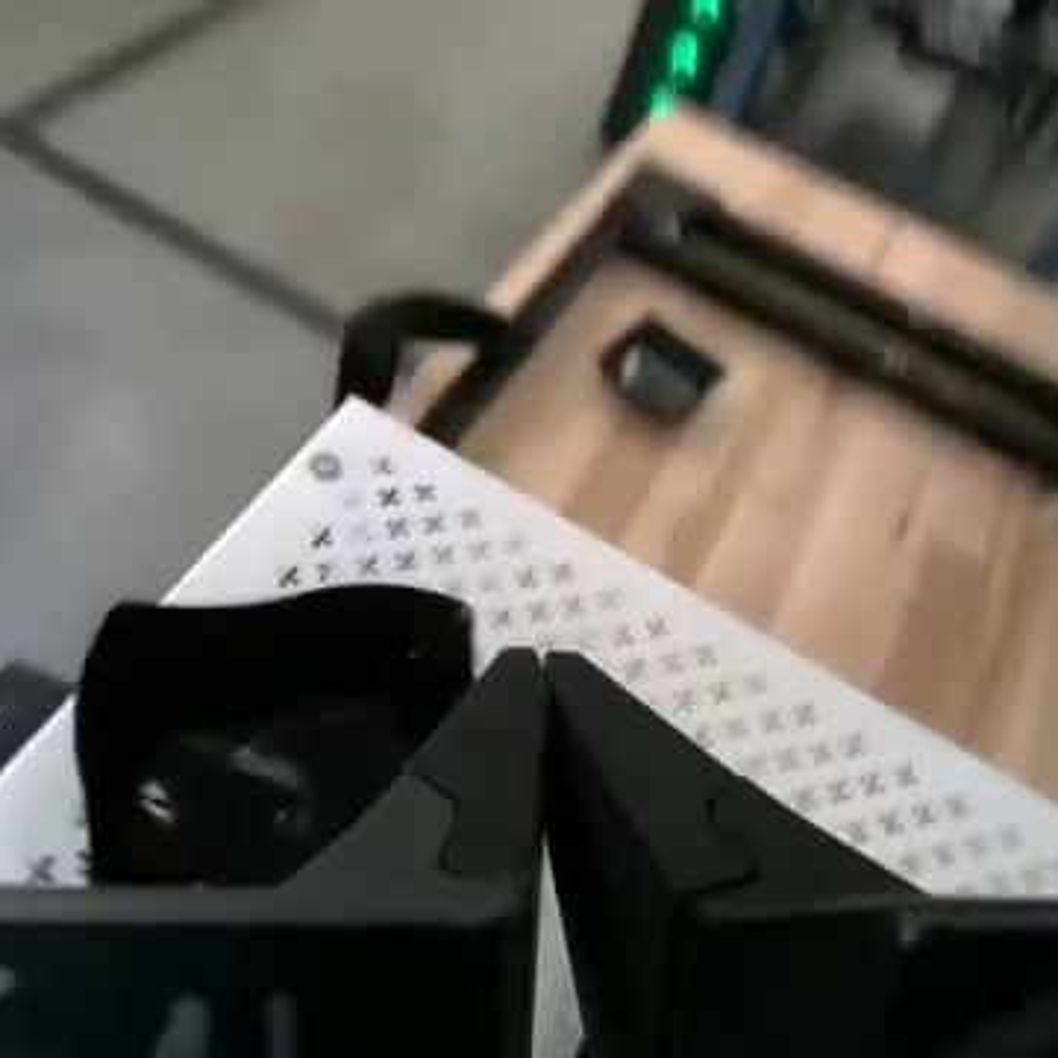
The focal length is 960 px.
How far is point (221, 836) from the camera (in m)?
0.204
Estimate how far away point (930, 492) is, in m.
0.533
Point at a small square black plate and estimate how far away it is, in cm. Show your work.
Location: (659, 371)
Endpoints: (616, 340), (699, 402)
Apparent size = √((699 - 616)² + (402 - 340)²) = 104 px
True size ≈ 5.7 cm
Depth = focal length · true size / apparent size = 960 · 5.7 / 104 = 52.6 cm
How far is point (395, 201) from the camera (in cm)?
180.0
